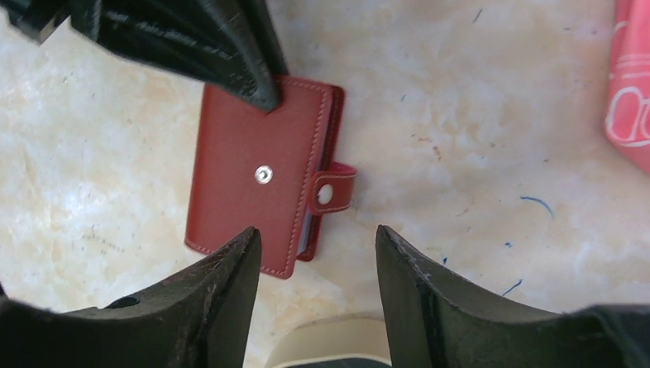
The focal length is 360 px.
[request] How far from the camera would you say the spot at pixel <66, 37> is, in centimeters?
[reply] 22.2 centimeters, roughly.
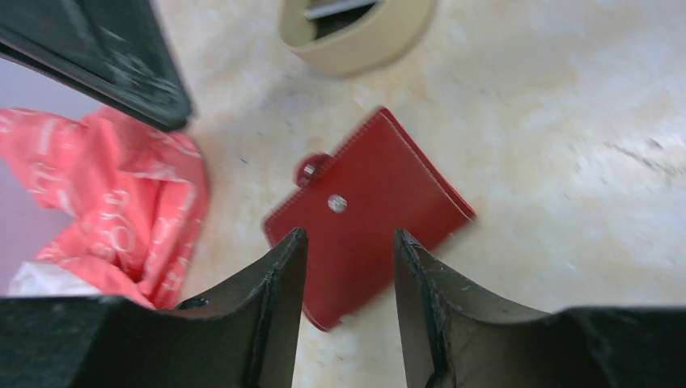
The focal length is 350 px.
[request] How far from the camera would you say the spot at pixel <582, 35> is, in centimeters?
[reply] 16.4 centimeters, roughly.
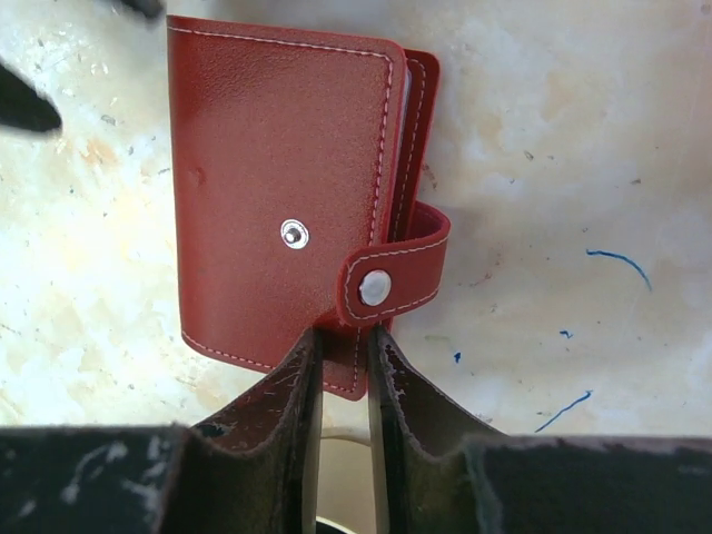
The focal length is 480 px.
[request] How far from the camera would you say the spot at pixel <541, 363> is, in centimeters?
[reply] 15.5 centimeters, roughly.
